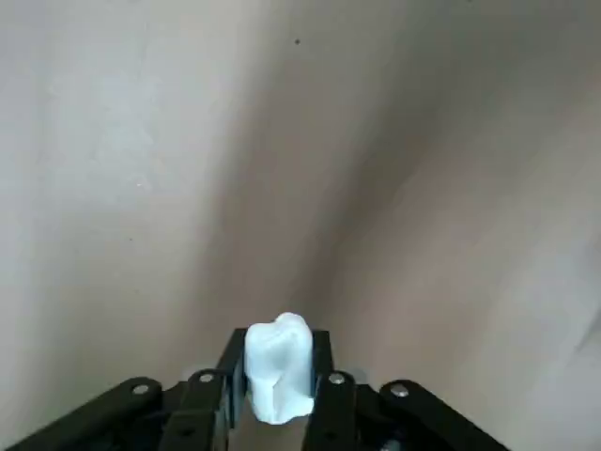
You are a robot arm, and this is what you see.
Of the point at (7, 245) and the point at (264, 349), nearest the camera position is the point at (264, 349).
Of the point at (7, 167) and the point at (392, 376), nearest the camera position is the point at (7, 167).
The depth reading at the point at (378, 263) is 374 mm.
